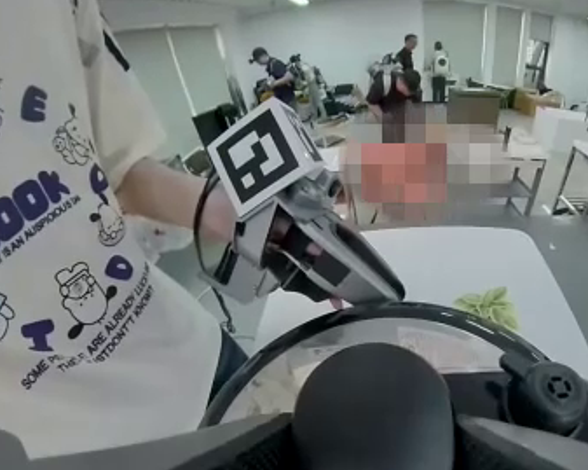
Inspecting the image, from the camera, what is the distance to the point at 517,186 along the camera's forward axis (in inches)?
67.20

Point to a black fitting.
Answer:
(555, 397)

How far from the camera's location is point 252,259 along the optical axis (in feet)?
0.679

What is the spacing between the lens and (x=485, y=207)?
6.194ft

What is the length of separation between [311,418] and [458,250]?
0.517 metres

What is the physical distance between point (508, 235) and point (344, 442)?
0.608 m

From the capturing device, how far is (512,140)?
5.244 ft

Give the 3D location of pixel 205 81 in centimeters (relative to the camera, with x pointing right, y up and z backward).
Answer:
(-166.6, 271.7, -467.0)

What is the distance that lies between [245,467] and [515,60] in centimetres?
721.0

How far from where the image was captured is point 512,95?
4.189 m

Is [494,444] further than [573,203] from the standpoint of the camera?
No

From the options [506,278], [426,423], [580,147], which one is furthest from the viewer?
[580,147]

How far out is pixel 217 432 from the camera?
8.2 cm

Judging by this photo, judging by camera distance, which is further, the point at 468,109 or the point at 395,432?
the point at 468,109

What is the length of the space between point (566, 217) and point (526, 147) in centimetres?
69.6

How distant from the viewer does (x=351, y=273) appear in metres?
0.186

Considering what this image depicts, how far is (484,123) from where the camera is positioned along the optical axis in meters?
3.568

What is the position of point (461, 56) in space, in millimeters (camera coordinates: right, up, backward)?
(3085, 3867, -4357)
